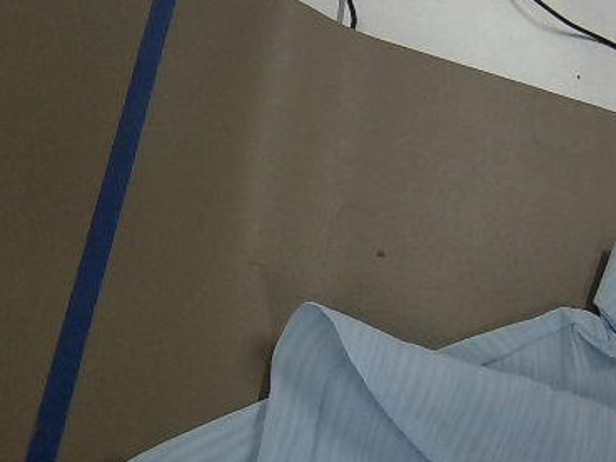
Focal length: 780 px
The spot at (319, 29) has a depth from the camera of 0.39 metres.
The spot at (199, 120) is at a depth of 0.35 metres.
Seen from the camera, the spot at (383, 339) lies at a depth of 0.34 metres.
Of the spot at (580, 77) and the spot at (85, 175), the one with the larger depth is the spot at (580, 77).
